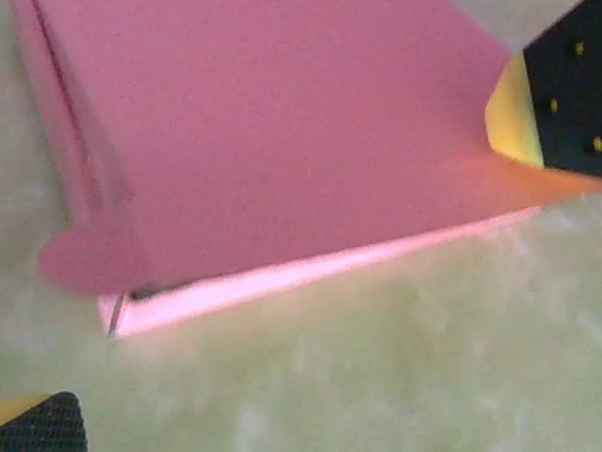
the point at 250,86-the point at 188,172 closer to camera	The point at 188,172.
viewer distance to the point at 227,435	19.0 cm.
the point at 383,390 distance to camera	21.3 cm.
